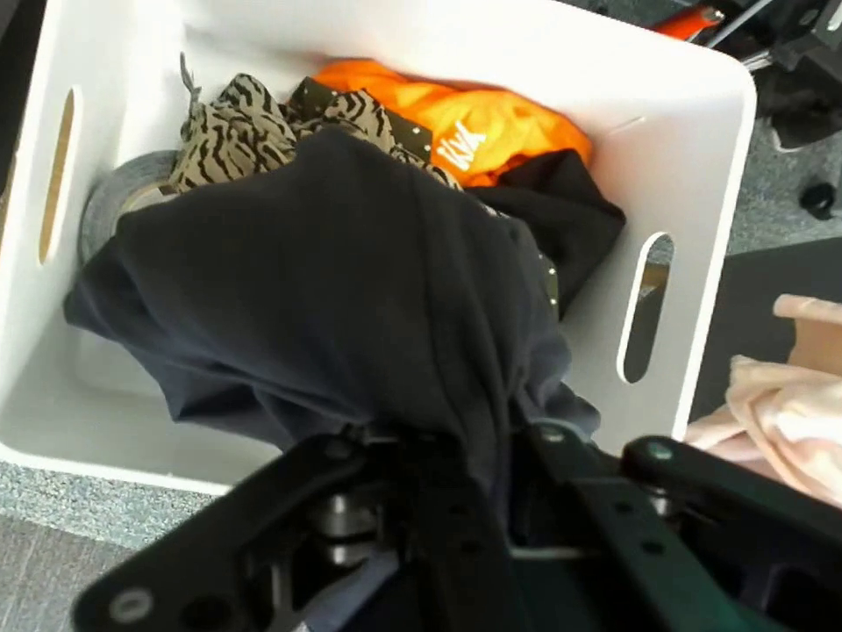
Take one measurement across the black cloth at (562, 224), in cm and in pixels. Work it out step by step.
Physical size: about 9.0 cm
Edge pixels: (518, 166), (596, 268)
Size in the image = sqrt((596 - 518)^2 + (268 - 166)^2) = 128 px
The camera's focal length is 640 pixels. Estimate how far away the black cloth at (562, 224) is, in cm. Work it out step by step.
Distance = focal length * physical size / size in the image = 640 * 9.0 / 128 = 45.0 cm
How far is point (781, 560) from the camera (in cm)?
10.1
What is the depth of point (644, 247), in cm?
43.0
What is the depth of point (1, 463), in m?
1.15
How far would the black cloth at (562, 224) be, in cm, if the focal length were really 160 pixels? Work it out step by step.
Distance = focal length * physical size / size in the image = 160 * 9.0 / 128 = 11.2 cm
